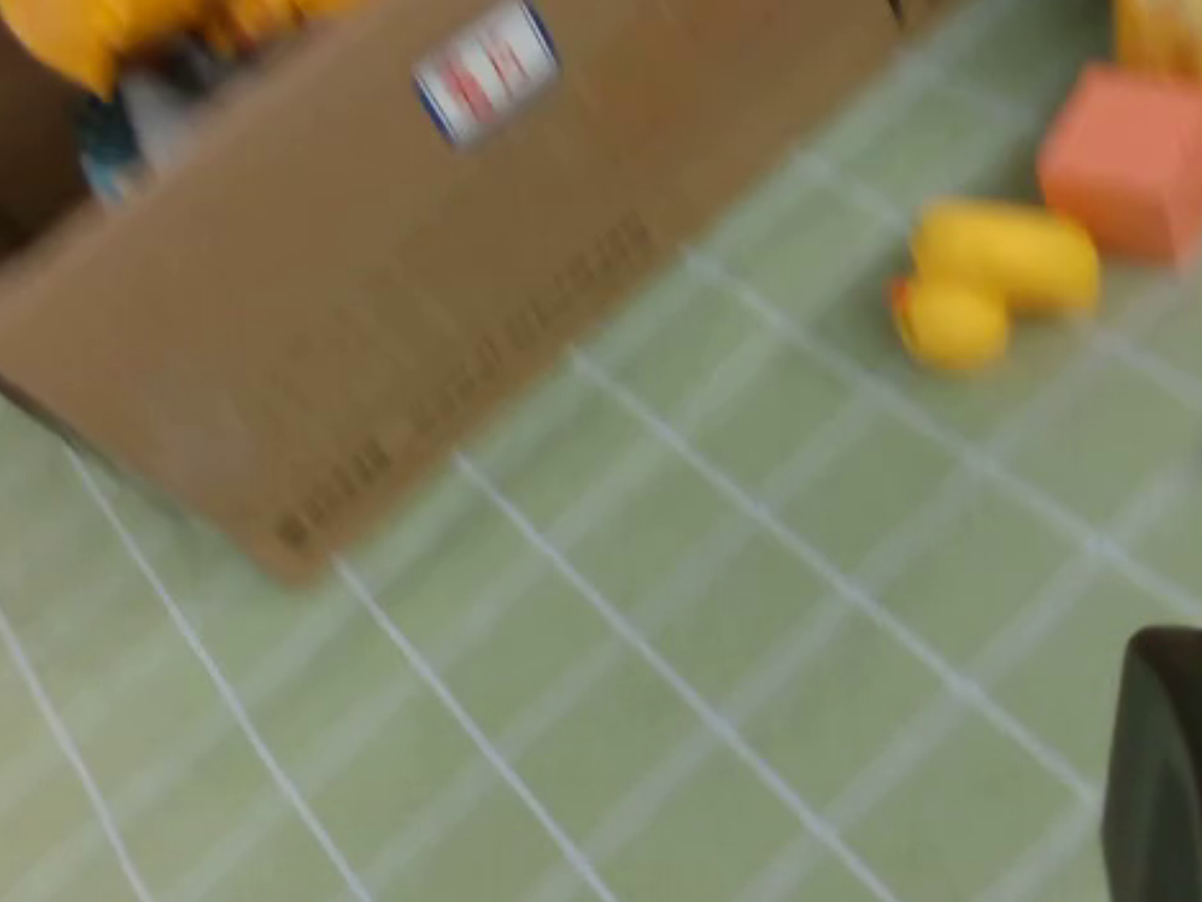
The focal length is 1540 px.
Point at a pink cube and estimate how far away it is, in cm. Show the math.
Position in the image: (1134, 160)
Endpoints: (1097, 242), (1178, 82)
Size in pixels = √((1178 − 1097)² + (242 − 82)²) = 179 px
Real size ≈ 4.7 cm
Depth = focal length × real size / size in pixels = 1540 × 4.7 / 179 = 40.4 cm
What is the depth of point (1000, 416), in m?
0.421
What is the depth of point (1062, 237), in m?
0.418
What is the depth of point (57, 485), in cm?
55.6
